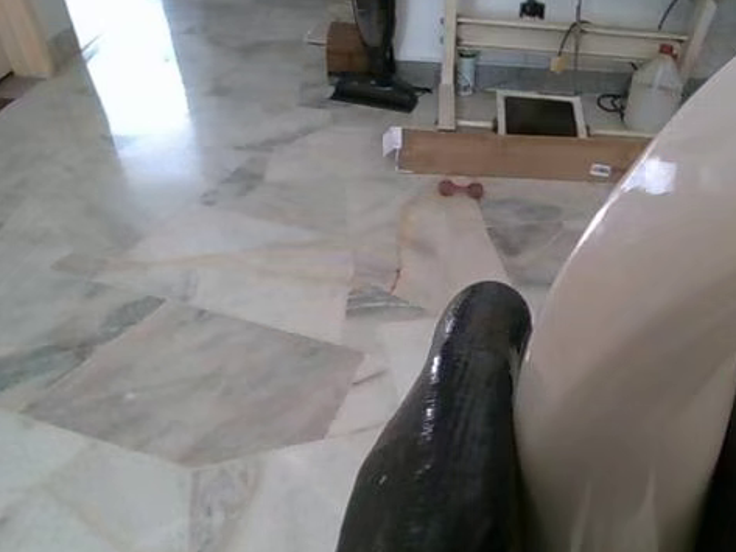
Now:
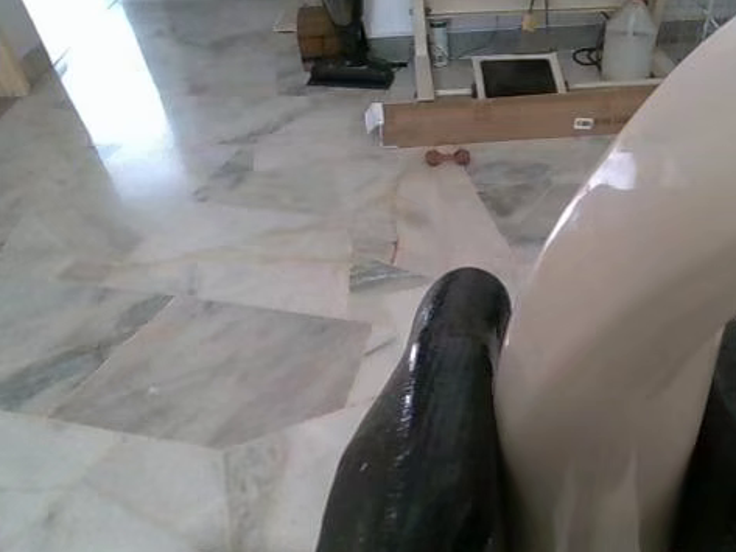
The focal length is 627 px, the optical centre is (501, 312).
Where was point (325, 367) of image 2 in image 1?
[310, 393]
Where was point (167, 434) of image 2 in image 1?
[138, 445]
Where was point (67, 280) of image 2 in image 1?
[60, 271]
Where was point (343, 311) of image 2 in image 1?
[336, 336]
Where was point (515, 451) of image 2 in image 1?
on the gripper
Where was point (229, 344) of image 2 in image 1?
[215, 357]
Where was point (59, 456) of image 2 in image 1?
[23, 456]
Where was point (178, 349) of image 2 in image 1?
[162, 355]
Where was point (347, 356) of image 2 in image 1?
[334, 384]
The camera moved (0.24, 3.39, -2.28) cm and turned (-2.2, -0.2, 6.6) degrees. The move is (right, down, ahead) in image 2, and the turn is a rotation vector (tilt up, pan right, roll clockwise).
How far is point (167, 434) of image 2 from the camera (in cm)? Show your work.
In image 1: (138, 445)
Lens distortion: small
With the camera's turn undone = (138, 445) rotated by (2.2, 0.2, -6.6) degrees = (160, 460)
Disparity in y = 460 - 434 = 26 px
Pixels from centre = 460 - 312 = 148 px
Depth = (focal length * move down - pixels from centre * move ahead) / disparity = (627 * 3.39 - 148 * (-2.28)) / 26 = (2125.53 - (-337.44)) / 26 = 2462.97 / 26 = 94.7 cm
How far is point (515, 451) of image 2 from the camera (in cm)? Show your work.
In image 1: it moves with the camera, so can't triangulate
Depth by eye: about 6.4 cm
